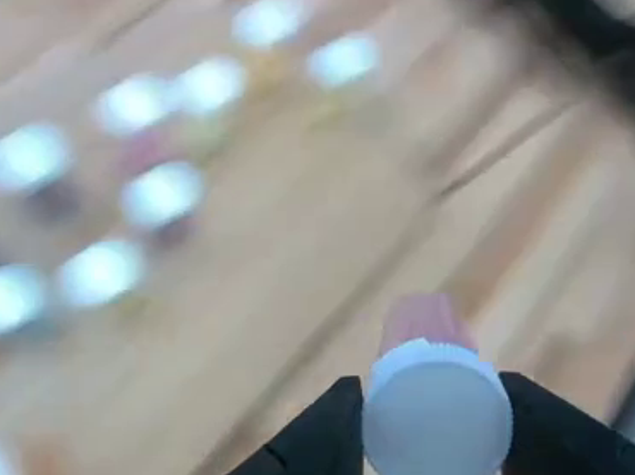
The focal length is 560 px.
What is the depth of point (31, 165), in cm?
25.6
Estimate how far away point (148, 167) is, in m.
0.339
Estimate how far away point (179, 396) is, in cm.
31.7
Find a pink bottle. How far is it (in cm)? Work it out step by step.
Location: (433, 403)
Edges: (364, 396), (507, 396)
Size in the image = 507 - 364 = 143 px
Real size ≈ 2.4 cm
Depth = focal length × real size / size in the image = 560 × 2.4 / 143 = 9.4 cm
